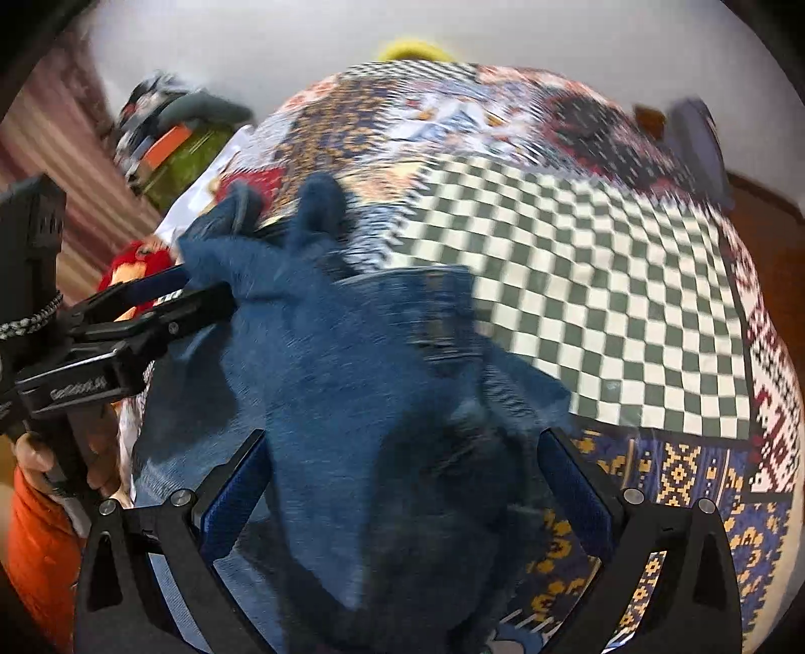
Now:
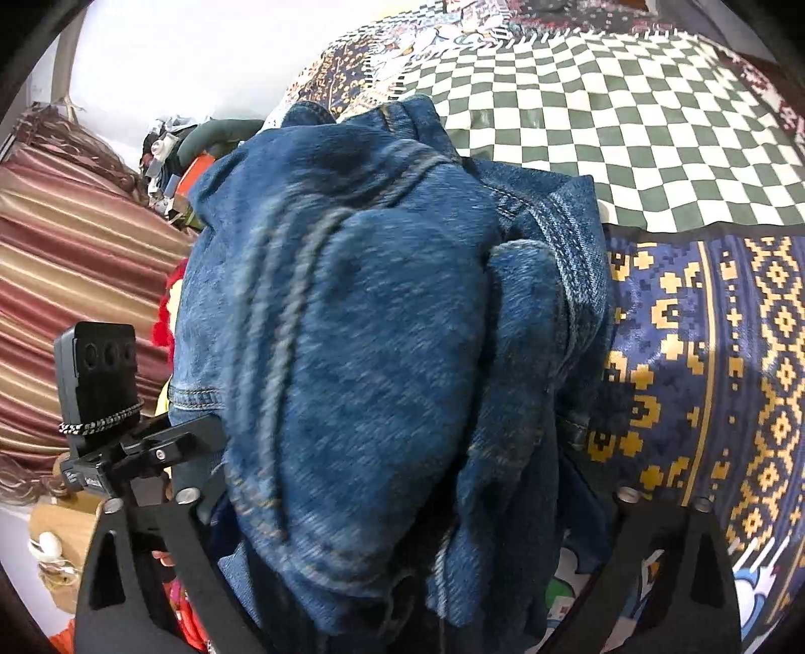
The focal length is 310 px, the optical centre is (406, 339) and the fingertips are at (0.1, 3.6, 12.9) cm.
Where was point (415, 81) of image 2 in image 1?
[438, 184]
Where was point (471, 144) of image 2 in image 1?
[479, 294]
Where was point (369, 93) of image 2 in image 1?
[381, 160]
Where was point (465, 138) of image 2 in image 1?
[475, 285]
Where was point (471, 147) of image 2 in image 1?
[478, 297]
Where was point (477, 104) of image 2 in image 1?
[494, 250]
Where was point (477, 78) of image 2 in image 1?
[500, 214]
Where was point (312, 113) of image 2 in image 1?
[334, 189]
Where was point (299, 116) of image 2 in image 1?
[322, 194]
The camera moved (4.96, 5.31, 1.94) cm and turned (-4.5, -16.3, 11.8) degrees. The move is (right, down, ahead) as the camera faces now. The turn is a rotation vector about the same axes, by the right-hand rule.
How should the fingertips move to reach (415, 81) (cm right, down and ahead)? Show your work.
Match in image 1: (438, 184)
Lens distortion: large, but it has little effect on this depth
With the camera's turn undone = (438, 184) rotated by (4.5, 16.3, -11.8) degrees = (496, 128)
Disparity in x = 496 - 415 = 81 px
Pixels from centre = 496 - 406 = 90 px
Depth = (focal length * move right - pixels from centre * move ahead) / disparity = (310 * 4.96 - 90 * 1.94) / 81 = (1537.6 - 174.6) / 81 = 1363 / 81 = 16.8 cm
Right of the camera: about 0.7 cm
Down from the camera: about -18.9 cm
From the fingertips = (right, down, depth) - fingertips = (0.7, -18.9, 16.8) - (0.1, 3.6, 12.9) = (0.6, -22.5, 3.9) cm
Between the fingers? no
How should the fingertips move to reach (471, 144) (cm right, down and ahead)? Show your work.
Match in image 1: (479, 294)
Lens distortion: too large to triangulate
Depth: about 14.5 cm
Right of the camera: about 3.6 cm
Down from the camera: about -10.9 cm
From the fingertips = (right, down, depth) - fingertips = (3.6, -10.9, 14.5) - (0.1, 3.6, 12.9) = (3.5, -14.5, 1.6) cm
Between the fingers? no
